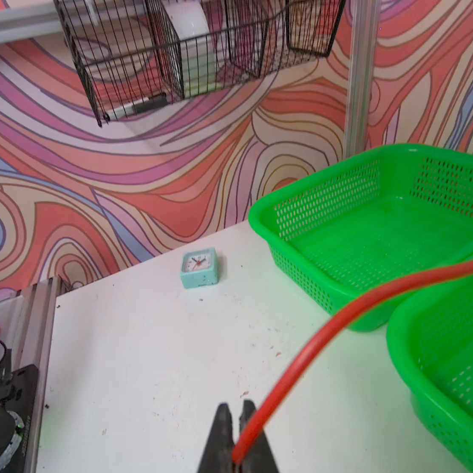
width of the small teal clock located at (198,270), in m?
Best guess: 0.063 metres.
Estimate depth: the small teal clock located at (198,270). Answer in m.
Looks like 0.472 metres.
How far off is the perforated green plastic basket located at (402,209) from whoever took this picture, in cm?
Roughly 54.2 centimetres.
